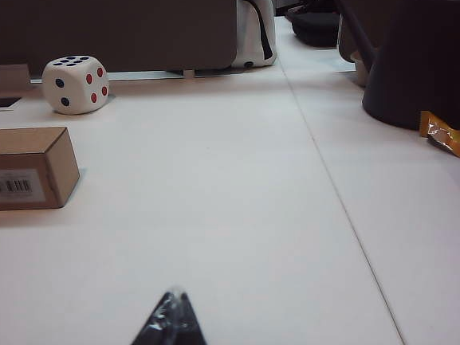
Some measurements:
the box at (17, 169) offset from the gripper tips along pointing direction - 23.7 cm
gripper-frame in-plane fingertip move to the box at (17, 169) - left 18.8 cm, then down 12.3 cm
